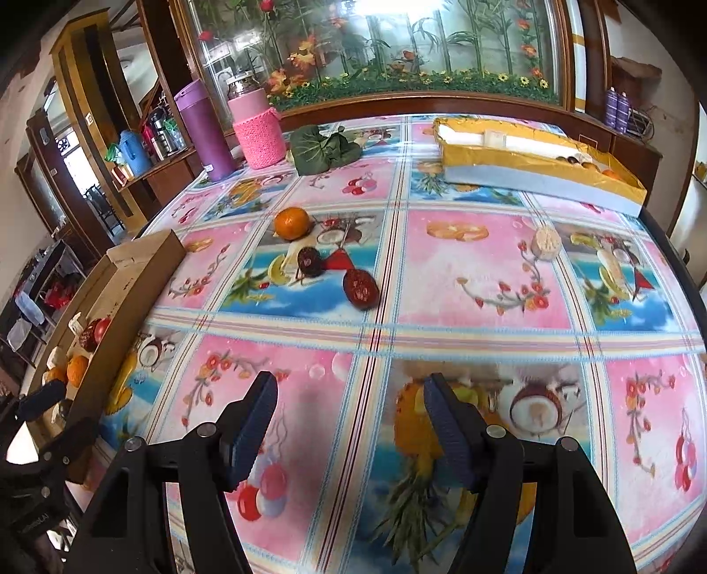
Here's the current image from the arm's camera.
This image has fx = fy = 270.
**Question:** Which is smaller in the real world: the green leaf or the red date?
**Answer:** the red date

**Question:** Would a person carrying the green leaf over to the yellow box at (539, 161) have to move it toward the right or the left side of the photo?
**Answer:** right

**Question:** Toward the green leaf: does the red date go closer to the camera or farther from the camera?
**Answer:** farther

